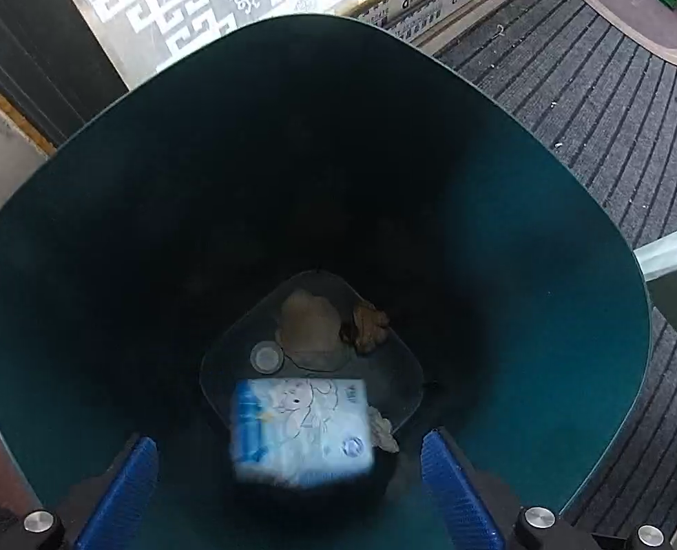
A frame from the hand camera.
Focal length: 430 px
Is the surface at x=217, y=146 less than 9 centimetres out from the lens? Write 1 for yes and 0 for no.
0
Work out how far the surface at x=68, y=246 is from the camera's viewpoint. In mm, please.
about 175 millimetres
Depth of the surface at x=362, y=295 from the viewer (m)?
about 0.406 metres
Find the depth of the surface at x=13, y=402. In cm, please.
about 12.1 centimetres
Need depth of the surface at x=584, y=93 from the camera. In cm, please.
about 52.4 centimetres
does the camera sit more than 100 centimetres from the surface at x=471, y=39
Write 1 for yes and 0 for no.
0
